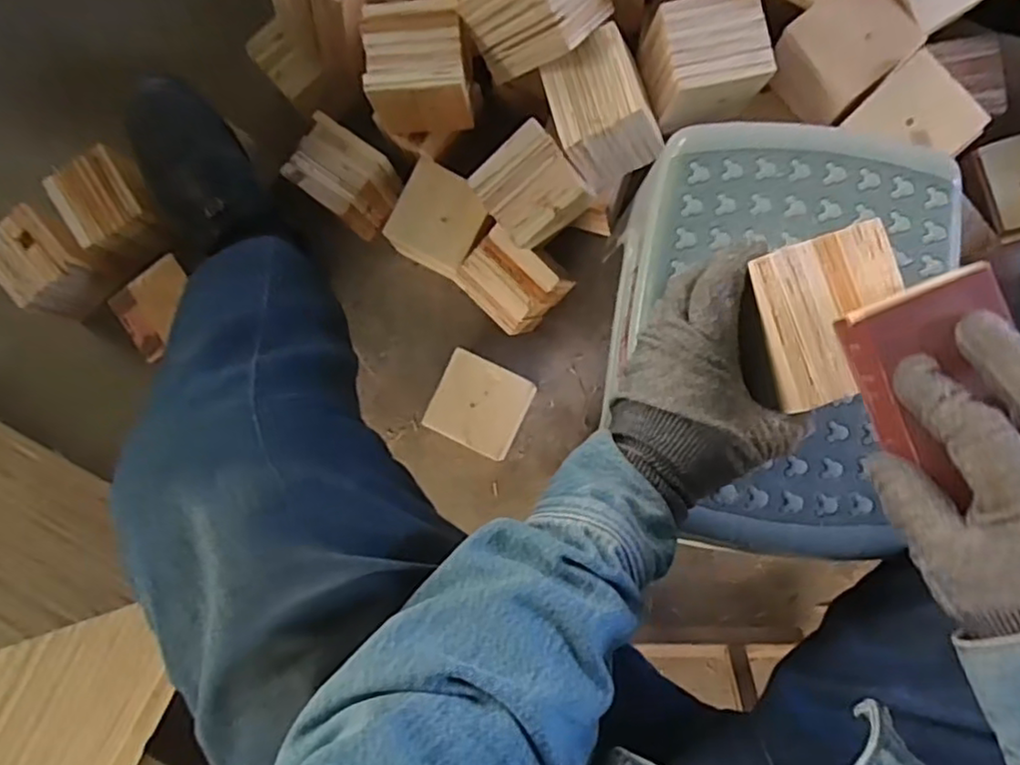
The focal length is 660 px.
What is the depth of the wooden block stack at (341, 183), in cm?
76.4
